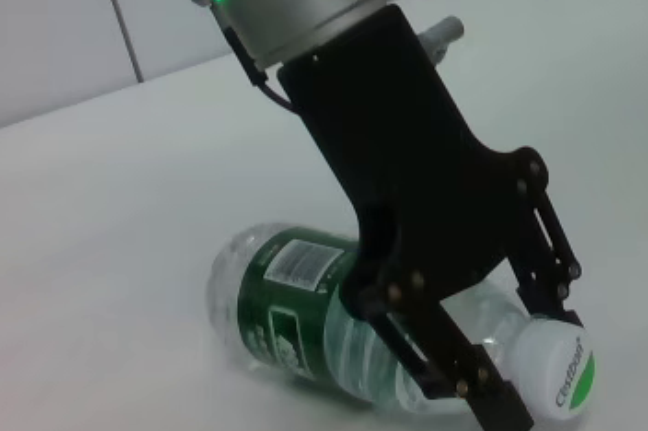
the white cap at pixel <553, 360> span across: 30 millimeters
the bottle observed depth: 437 millimeters
